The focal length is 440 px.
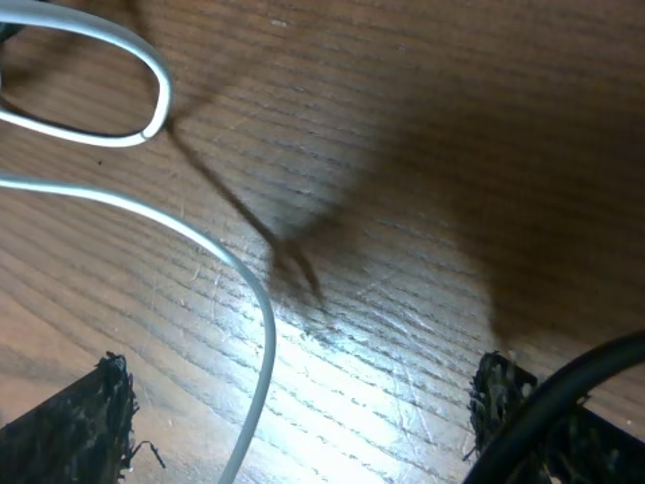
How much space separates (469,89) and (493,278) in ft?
0.151

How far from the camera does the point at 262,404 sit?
5.42 inches

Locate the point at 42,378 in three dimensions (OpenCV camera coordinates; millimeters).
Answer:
(-112, 55, 166)

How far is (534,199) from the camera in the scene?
105 mm

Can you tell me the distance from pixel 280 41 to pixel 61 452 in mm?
105

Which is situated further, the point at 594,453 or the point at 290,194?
the point at 290,194

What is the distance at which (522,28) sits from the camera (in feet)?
0.321

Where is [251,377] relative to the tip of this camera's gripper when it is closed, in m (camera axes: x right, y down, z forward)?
(-0.016, 0.008, 0.042)

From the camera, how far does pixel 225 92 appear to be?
0.396 ft

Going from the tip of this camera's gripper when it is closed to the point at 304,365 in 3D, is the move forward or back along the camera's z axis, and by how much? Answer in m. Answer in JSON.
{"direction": "forward", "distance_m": 0.036}

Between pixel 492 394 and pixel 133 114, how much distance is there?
0.123 meters

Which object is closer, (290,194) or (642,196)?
(642,196)

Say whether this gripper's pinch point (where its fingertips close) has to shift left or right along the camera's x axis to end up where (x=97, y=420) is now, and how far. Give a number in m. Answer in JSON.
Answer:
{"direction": "left", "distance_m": 0.041}

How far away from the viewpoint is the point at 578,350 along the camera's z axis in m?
0.108

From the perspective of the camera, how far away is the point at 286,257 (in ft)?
0.412

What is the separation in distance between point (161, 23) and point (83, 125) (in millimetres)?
43

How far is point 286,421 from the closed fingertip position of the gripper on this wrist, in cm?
4.7

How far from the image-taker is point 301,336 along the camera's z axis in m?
0.129

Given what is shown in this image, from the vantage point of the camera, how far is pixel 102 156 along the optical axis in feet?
0.450

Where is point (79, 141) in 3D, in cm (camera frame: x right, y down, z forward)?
(-8.0, -3.3, 13.8)

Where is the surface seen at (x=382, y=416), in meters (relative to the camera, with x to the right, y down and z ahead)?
(0.017, 0.050, 0.127)

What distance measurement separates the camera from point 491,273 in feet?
0.363

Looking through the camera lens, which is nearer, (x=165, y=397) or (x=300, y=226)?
(x=300, y=226)

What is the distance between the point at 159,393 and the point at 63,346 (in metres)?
0.044

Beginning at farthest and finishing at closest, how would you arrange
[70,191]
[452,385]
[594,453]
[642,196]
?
[70,191] > [452,385] > [642,196] > [594,453]

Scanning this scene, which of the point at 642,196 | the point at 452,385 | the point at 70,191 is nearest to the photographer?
the point at 642,196

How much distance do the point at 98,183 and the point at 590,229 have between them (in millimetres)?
141
